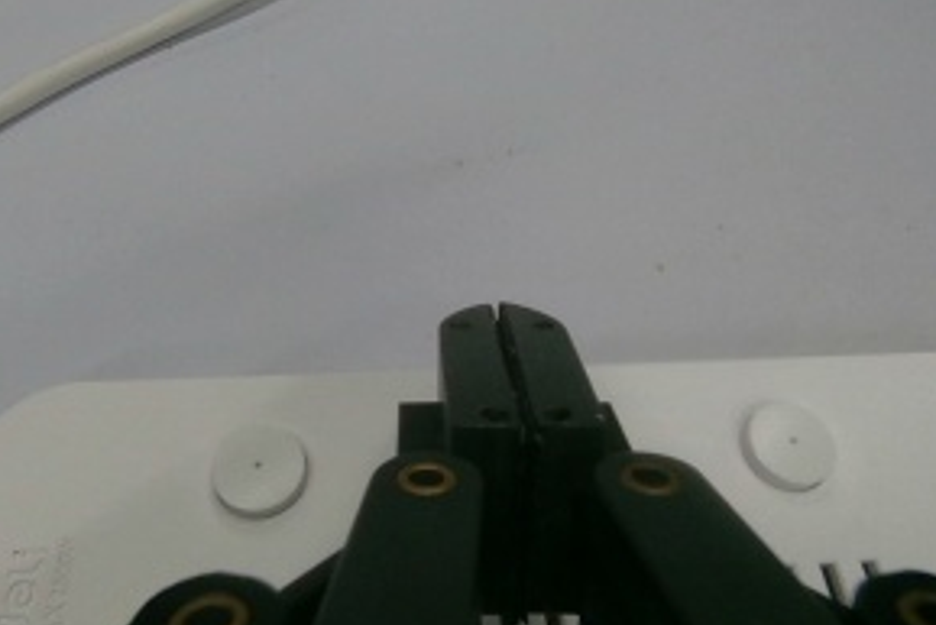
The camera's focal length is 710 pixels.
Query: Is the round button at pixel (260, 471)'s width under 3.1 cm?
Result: Yes
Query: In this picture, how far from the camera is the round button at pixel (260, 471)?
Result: 4.1 in
